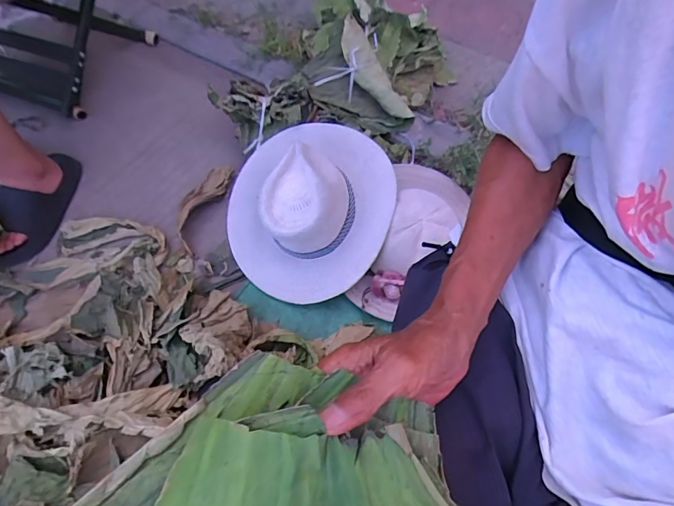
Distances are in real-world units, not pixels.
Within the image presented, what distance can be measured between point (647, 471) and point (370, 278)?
510mm

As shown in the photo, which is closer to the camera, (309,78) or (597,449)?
(597,449)

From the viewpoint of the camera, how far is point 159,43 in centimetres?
111.8

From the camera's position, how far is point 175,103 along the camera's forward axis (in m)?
1.02

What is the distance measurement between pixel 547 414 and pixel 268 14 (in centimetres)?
114.3

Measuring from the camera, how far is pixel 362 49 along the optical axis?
0.84 metres

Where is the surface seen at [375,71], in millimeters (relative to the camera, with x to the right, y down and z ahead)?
(78, -366, 860)

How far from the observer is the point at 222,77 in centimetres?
108.8

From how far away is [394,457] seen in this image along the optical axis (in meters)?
0.23

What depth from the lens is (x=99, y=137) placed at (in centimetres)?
96.7

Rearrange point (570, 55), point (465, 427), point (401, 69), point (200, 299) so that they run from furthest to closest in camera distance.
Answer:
1. point (401, 69)
2. point (200, 299)
3. point (465, 427)
4. point (570, 55)

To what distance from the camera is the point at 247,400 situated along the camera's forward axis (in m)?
0.25

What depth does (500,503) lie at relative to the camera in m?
0.30

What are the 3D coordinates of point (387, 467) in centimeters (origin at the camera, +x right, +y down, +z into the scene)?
(2.7, 11.6, 23.1)

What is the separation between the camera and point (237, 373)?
252 millimetres

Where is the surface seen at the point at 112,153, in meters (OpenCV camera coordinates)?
(-0.500, -0.221, 0.949)

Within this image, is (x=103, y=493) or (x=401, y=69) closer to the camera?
(x=103, y=493)

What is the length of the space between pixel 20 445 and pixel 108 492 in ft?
1.55

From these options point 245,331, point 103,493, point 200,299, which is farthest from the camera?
point 200,299

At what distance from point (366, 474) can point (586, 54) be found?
26.7cm

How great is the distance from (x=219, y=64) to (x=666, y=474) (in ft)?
3.76

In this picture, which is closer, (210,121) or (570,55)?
(570,55)

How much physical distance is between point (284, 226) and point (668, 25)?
0.56 m
